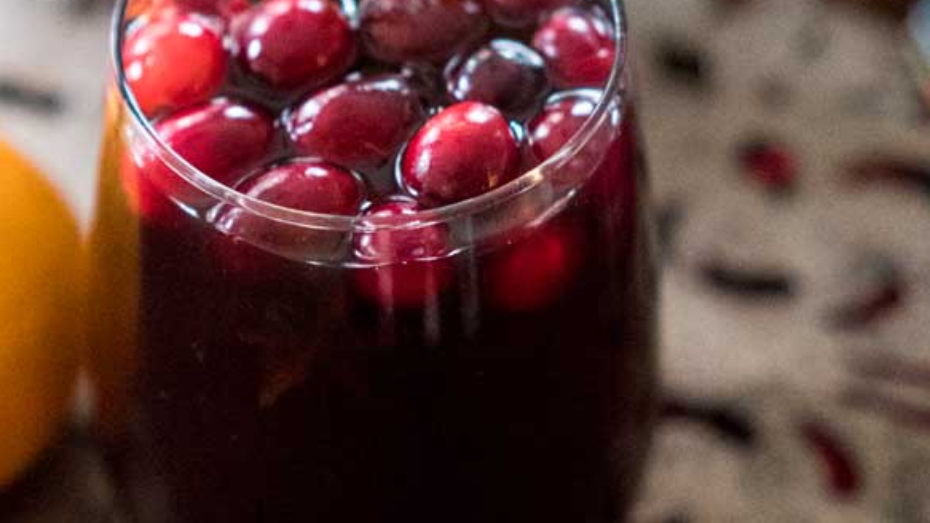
How much farther the spot at pixel (924, 32) is than the glass of mulled wine near (369, 271) from the camera: 182 mm.
From the viewpoint of this photo, the red cranberry near (354, 121) is 452 mm away.
Of the spot at pixel (519, 314) and the spot at pixel (787, 0), the camera is closer to the spot at pixel (519, 314).
The red cranberry near (354, 121) and the glass of mulled wine near (369, 271) are 25 mm apart.
The vector from the spot at pixel (160, 160) to the spot at pixel (787, 0) has a length of 212 mm.
The camera is separated from the spot at pixel (160, 160) by 453 mm.
The distance of the spot at pixel (519, 314) from the spot at pixel (924, 32) is about 196 mm.
